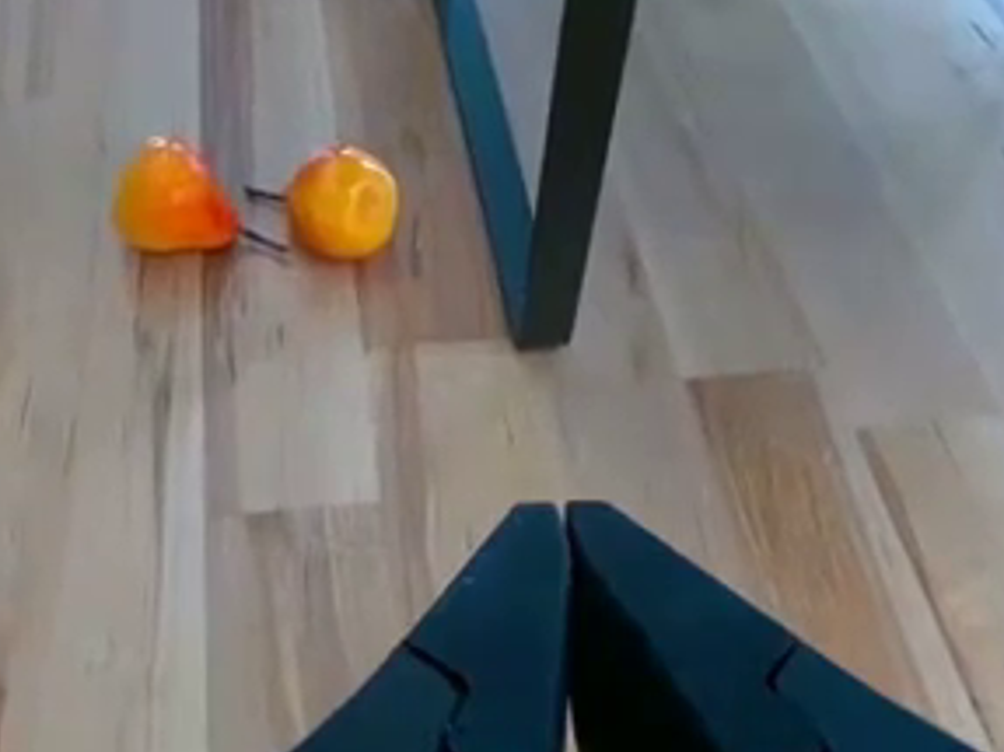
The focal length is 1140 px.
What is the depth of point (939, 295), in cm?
34.9
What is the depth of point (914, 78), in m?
0.419
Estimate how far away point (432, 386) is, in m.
0.311
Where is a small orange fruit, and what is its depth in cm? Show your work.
Location: (344, 194)
Endpoints: (288, 202), (397, 202)
Apparent span = 397 - 288 = 109 px
True span ≈ 3.1 cm
Distance from the camera = focal length * true span / apparent span = 1140 * 3.1 / 109 = 32.4 cm
